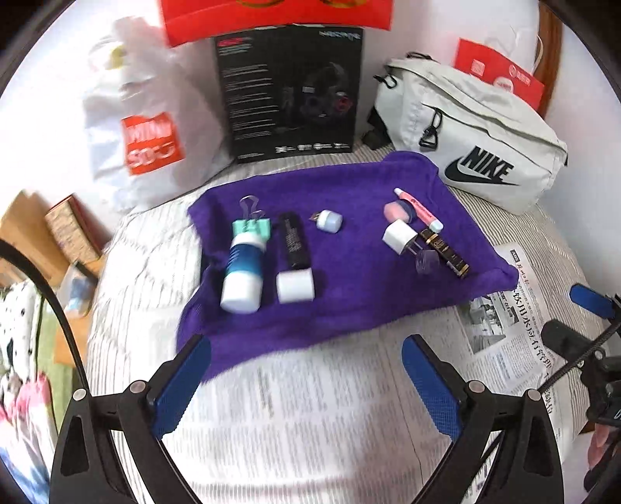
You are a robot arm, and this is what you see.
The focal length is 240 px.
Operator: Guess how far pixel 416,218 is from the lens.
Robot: The camera is 29.1 cm from pixel 416,218.
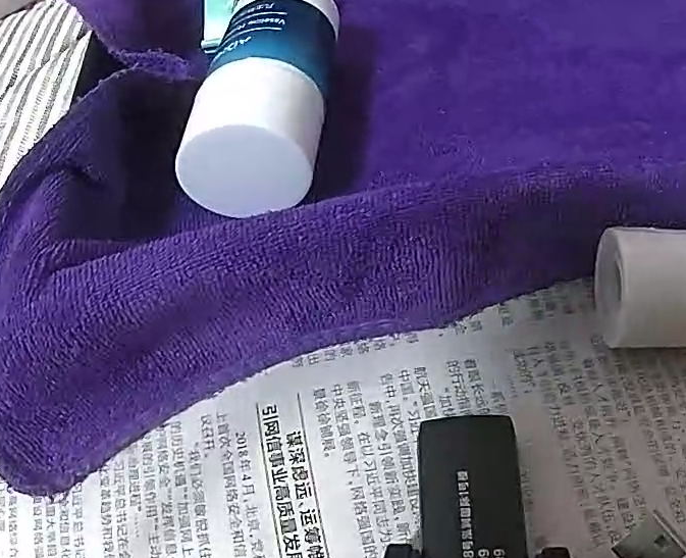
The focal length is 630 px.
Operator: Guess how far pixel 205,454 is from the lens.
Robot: The camera is 13.8 cm from pixel 205,454.
